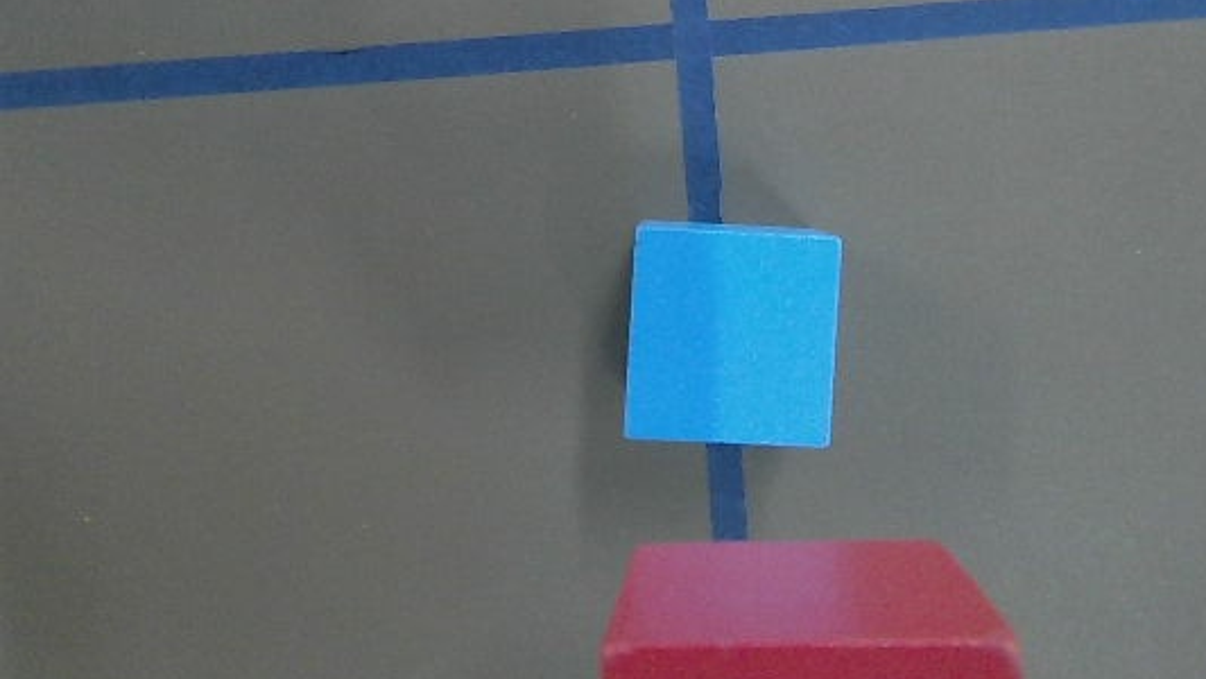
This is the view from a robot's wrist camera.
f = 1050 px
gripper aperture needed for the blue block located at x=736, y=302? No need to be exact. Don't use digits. Five centimetres
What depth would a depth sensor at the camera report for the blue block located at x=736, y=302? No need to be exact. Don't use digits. Twenty-four centimetres
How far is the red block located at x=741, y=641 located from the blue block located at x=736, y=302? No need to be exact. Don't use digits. Twelve centimetres
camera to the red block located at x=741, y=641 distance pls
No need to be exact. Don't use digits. Thirteen centimetres
